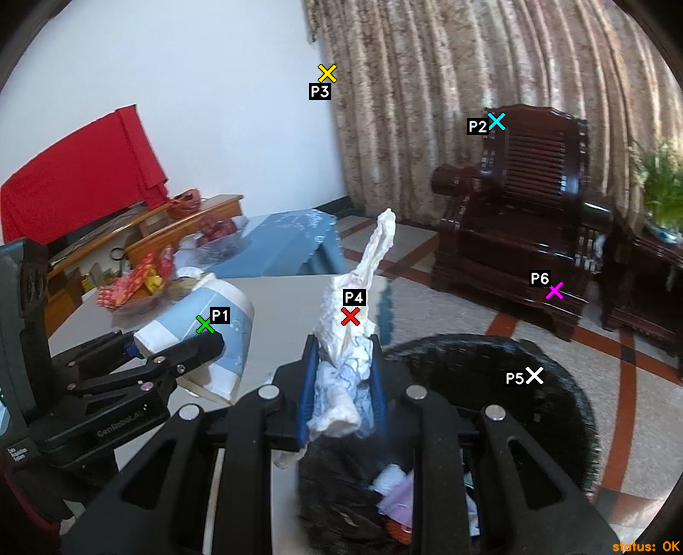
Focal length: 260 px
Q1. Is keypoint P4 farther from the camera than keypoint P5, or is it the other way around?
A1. keypoint P5

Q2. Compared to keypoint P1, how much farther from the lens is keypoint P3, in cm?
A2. 187.6

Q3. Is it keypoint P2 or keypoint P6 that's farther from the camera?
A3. keypoint P2

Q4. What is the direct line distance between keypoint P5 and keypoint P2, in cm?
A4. 155.6

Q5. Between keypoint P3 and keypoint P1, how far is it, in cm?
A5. 281.5

